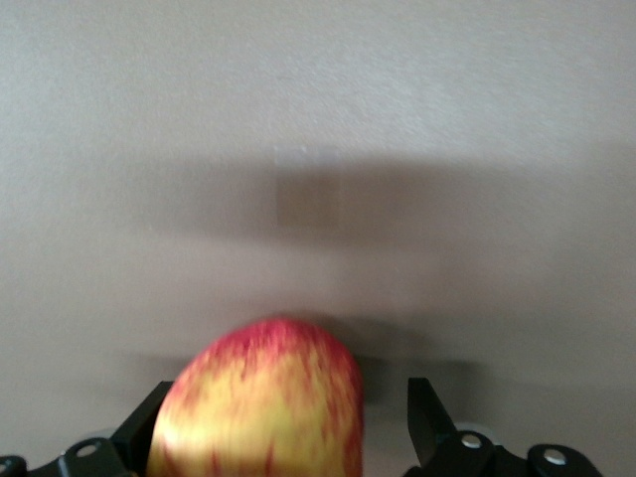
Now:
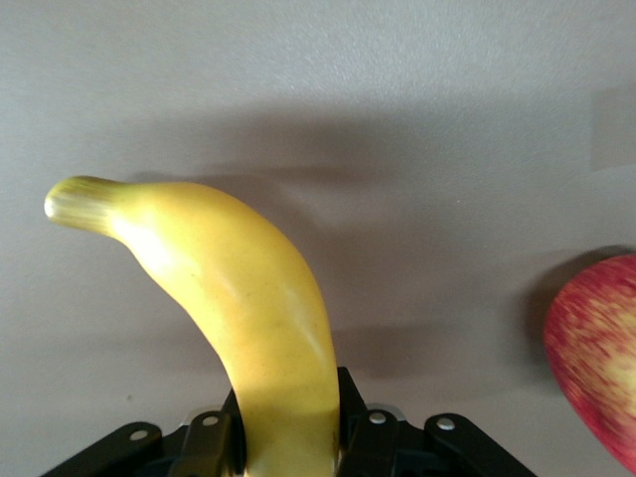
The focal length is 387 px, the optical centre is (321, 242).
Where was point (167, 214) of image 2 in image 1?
out of view
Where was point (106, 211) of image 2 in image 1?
out of view
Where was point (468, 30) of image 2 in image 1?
[154, 64]
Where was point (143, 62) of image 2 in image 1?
out of view
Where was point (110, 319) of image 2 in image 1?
out of view
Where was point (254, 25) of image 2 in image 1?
out of view
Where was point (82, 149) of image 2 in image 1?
out of view
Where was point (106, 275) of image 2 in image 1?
out of view
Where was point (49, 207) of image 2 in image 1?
out of view
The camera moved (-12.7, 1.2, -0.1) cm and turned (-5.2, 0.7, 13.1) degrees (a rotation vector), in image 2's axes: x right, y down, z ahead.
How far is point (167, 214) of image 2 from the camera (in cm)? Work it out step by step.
In image 1: out of view, so can't triangulate
Depth ≈ 11.1 cm
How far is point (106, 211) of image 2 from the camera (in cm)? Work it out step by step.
In image 1: out of view, so can't triangulate
Depth ≈ 11.7 cm
